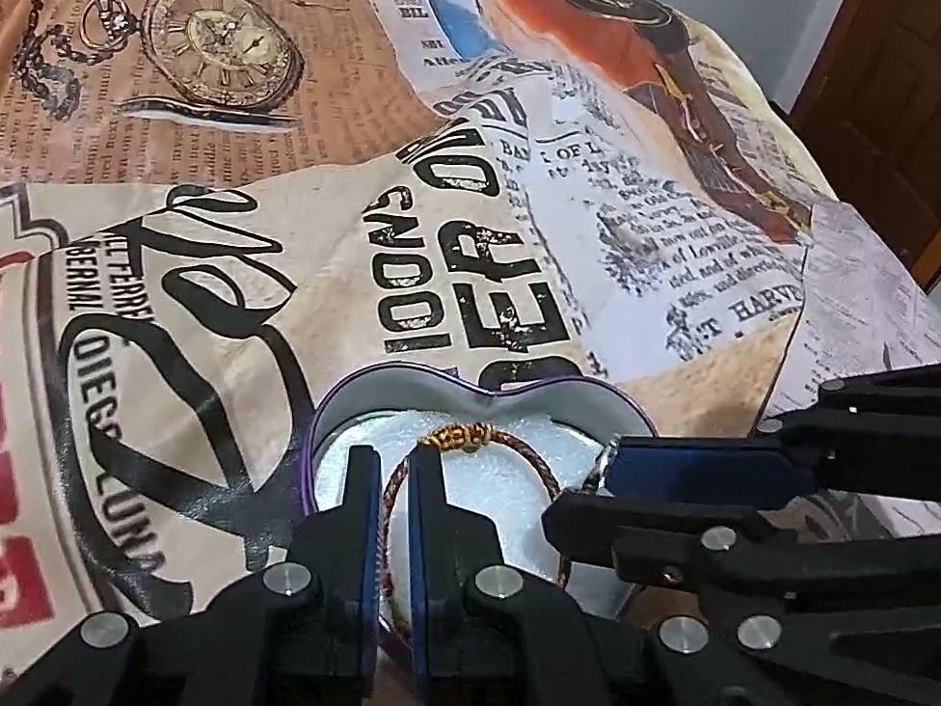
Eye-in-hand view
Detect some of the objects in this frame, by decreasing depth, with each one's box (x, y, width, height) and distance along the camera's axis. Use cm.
heart-shaped metal tin: [300, 363, 356, 253]; 16.9 cm
braided bracelet: [378, 422, 192, 207]; 16.1 cm

